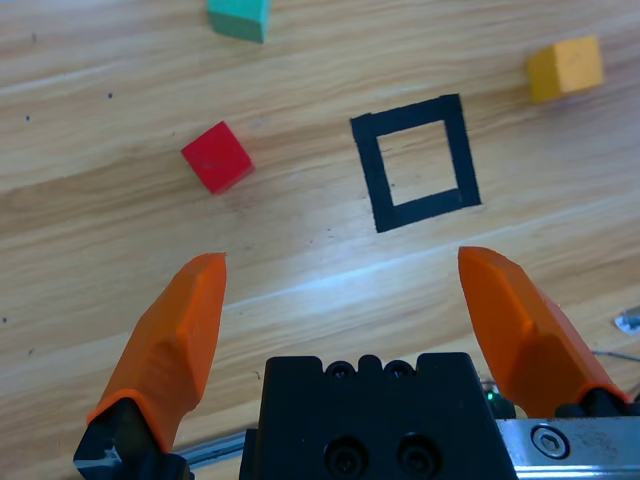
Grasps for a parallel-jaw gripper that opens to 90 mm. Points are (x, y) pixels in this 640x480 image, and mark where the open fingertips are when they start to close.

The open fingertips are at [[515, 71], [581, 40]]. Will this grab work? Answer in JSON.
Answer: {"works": true}

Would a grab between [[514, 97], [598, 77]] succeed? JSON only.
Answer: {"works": true}

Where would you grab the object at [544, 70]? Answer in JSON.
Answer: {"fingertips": [[519, 103], [596, 86]]}

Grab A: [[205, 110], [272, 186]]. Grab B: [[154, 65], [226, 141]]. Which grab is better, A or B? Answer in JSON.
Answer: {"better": "A", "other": "finger_hits_object"}

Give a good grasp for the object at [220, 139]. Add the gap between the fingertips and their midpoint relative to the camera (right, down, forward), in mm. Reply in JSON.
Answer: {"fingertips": [[191, 184], [253, 140]], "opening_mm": 62, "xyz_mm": [-79, -66, 323]}

